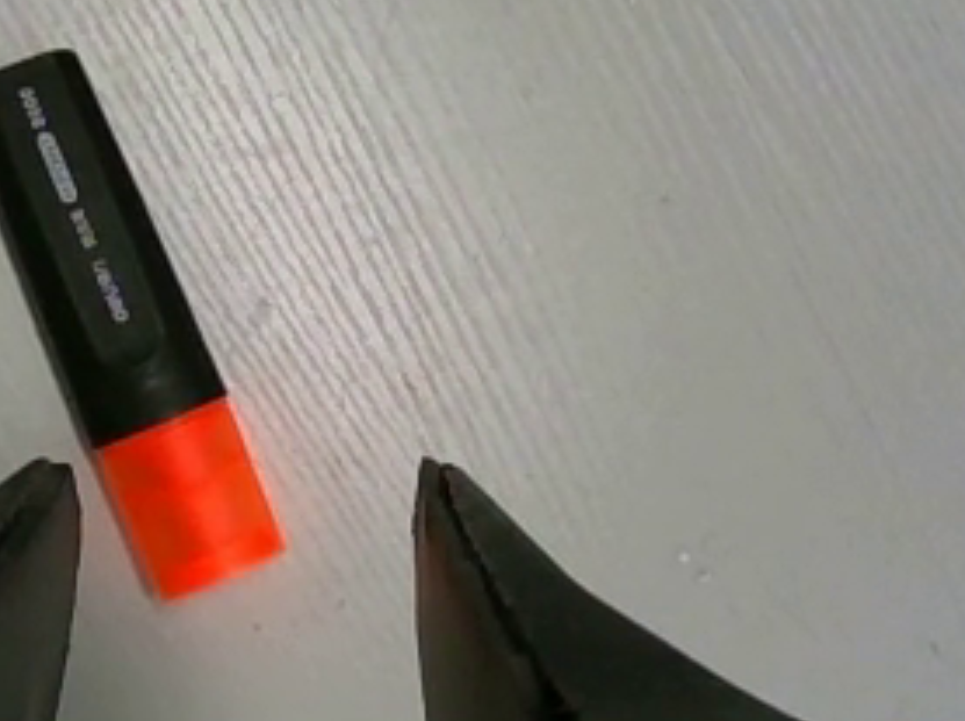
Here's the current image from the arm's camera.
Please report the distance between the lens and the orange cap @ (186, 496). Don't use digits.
twenty-six centimetres

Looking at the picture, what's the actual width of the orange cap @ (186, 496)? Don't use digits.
three centimetres

